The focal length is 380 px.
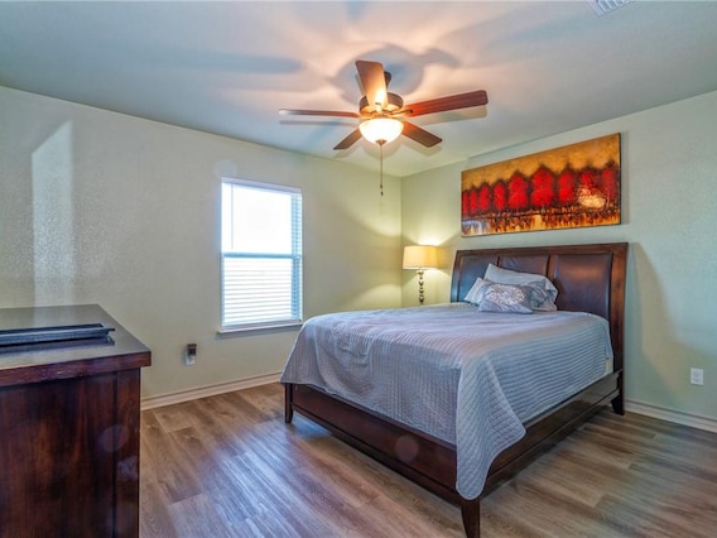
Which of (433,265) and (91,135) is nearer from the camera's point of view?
(91,135)

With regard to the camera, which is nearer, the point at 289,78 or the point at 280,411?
the point at 289,78

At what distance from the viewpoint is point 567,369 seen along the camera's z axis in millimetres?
2328

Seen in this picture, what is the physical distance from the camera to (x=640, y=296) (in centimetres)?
315

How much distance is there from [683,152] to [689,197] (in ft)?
1.15

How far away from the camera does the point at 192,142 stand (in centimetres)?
343

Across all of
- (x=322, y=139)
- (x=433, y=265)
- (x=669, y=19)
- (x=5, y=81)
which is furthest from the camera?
(x=433, y=265)

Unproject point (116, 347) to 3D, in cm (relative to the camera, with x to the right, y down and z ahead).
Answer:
(-70, 23, 109)

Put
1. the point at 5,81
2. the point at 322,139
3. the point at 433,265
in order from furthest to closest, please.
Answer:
the point at 433,265 > the point at 322,139 > the point at 5,81

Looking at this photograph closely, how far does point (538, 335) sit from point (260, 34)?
89.8 inches

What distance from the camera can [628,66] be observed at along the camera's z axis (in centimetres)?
243

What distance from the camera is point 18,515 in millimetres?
896

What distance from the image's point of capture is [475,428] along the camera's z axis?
164 centimetres

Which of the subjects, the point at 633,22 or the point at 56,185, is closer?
the point at 633,22

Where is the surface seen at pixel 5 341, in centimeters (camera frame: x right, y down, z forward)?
(-103, 21, 109)

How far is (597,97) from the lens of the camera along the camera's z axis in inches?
113

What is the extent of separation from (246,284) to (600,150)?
135 inches

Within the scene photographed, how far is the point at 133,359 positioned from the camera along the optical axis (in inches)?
40.3

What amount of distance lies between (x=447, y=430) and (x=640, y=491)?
119cm

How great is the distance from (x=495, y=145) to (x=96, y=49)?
133 inches

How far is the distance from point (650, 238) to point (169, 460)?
3.85m

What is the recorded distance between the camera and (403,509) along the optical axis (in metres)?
1.87

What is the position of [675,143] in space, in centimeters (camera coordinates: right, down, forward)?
(242, -96, 297)
